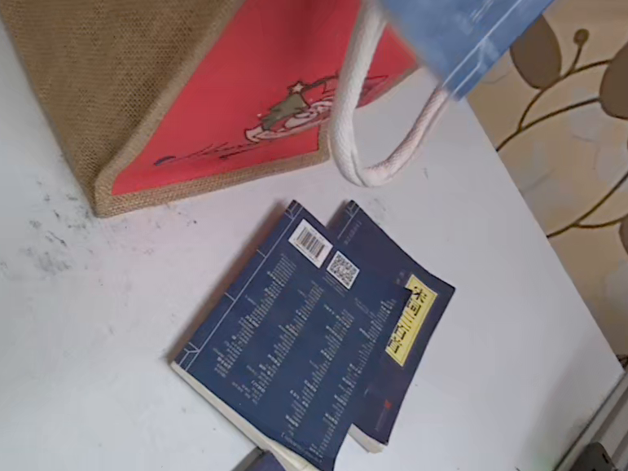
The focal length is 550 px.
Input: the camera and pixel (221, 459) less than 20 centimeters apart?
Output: no
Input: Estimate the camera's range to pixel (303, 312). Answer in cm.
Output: 41.8 centimeters
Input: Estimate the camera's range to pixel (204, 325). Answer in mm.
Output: 368 millimeters
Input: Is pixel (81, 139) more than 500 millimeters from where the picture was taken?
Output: no
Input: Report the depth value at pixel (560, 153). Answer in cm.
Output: 78.1 centimeters
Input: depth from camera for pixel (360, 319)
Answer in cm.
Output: 44.5 centimeters
